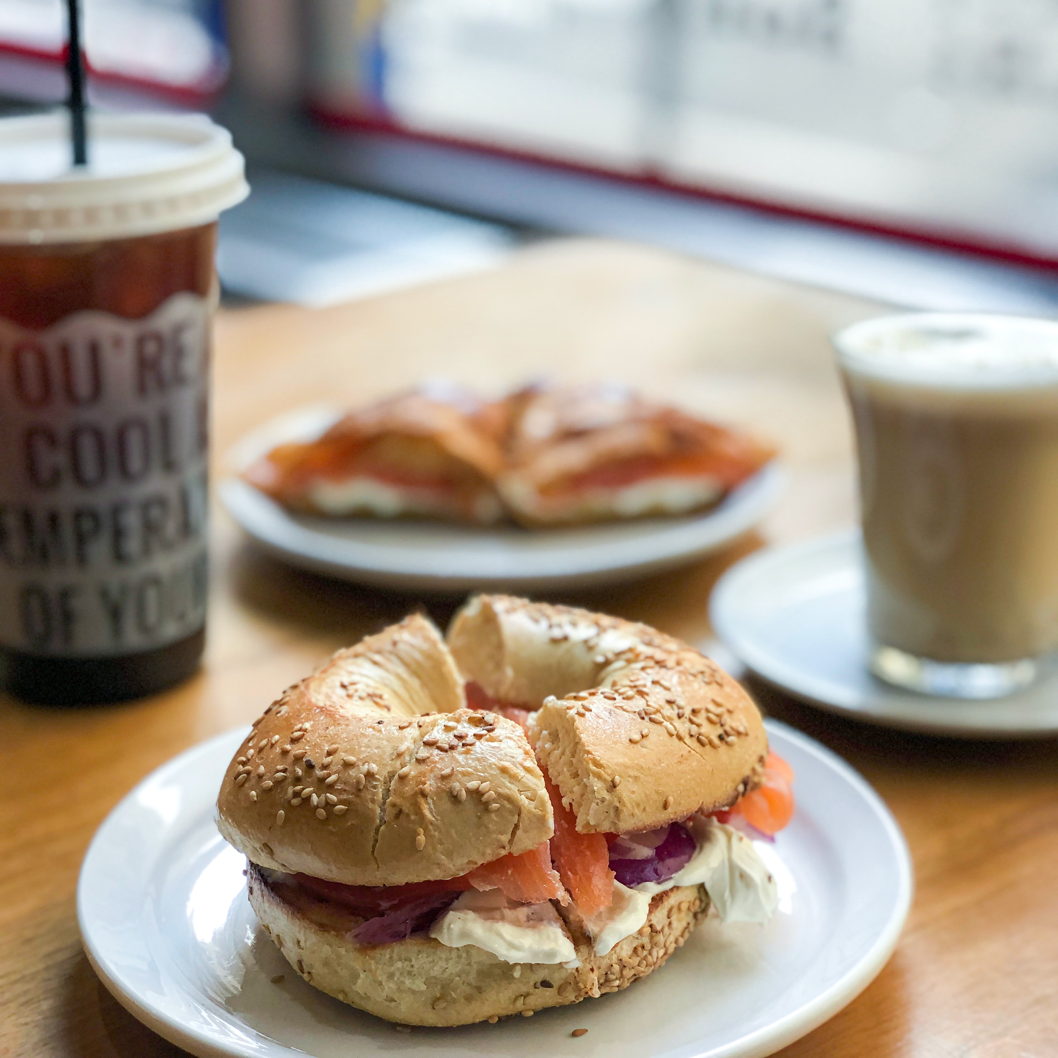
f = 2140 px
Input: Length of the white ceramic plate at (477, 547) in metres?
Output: 0.163
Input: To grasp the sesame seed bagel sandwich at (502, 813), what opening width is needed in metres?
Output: 0.112
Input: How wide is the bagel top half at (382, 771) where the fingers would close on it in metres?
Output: 0.062
